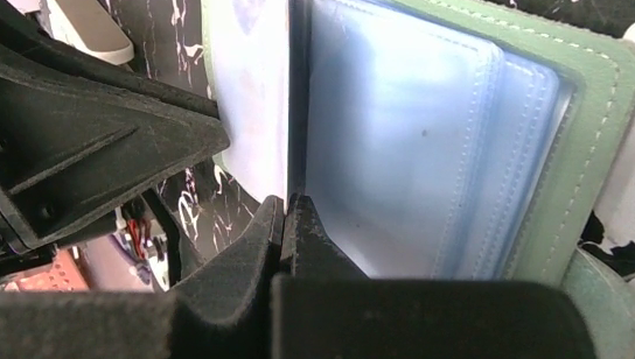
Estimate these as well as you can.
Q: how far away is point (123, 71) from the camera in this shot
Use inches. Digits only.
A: 7.9
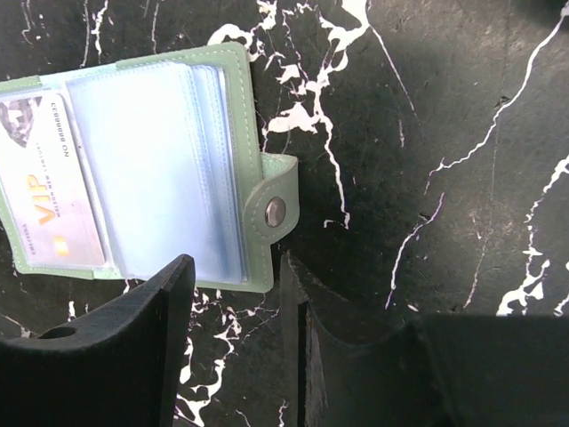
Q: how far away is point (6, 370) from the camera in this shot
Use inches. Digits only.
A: 1.5
